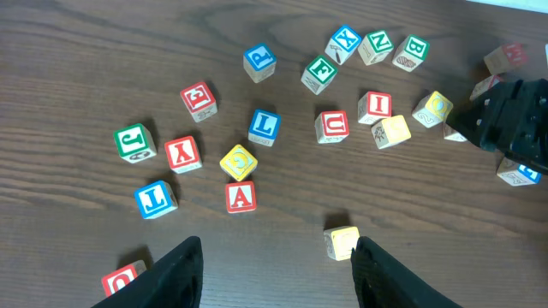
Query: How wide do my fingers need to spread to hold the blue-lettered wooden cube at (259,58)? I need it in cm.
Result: About 3.9 centimetres.
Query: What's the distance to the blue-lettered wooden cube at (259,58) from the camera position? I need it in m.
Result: About 0.328 metres.
